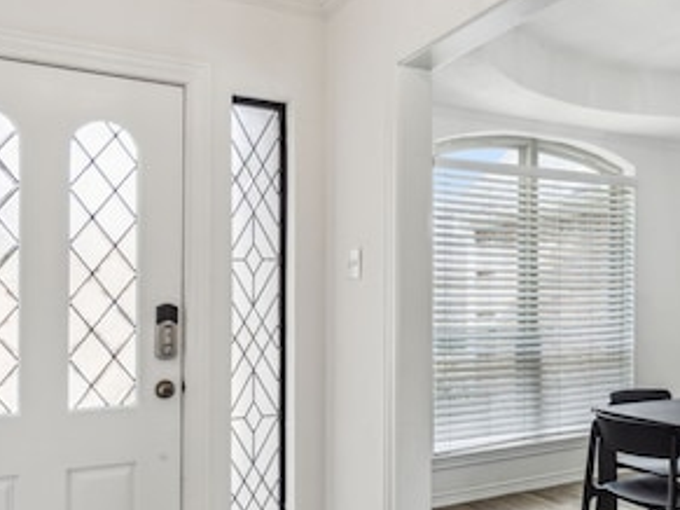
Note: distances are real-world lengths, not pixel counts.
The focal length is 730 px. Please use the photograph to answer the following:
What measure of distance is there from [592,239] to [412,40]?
9.68 feet

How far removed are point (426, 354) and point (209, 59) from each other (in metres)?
1.33

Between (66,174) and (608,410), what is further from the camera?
(608,410)

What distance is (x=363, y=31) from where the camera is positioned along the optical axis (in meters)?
2.69

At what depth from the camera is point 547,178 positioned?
4.68 meters

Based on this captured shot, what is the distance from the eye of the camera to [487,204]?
14.6 ft

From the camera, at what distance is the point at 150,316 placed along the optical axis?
2.58 meters

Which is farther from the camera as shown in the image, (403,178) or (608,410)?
(608,410)

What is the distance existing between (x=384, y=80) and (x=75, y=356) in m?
1.39

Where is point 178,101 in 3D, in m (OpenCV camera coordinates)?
(-0.56, -0.54, 2.67)

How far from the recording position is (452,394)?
4.34m

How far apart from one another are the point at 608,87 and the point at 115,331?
323 centimetres

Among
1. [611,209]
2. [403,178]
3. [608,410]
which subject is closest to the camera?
[403,178]

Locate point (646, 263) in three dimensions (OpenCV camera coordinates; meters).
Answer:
(2.21, 0.06, 5.08)

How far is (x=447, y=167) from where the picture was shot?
4301 mm

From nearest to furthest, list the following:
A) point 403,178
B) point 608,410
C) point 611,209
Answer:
point 403,178
point 608,410
point 611,209

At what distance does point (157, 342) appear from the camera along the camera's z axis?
8.47 ft

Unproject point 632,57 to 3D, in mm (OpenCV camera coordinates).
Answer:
(1708, -1143, 4196)

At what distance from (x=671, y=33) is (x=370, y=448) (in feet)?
9.11

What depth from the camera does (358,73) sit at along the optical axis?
107 inches

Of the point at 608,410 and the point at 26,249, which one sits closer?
the point at 26,249

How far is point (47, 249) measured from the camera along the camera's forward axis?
2458mm

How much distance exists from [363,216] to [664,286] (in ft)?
11.3
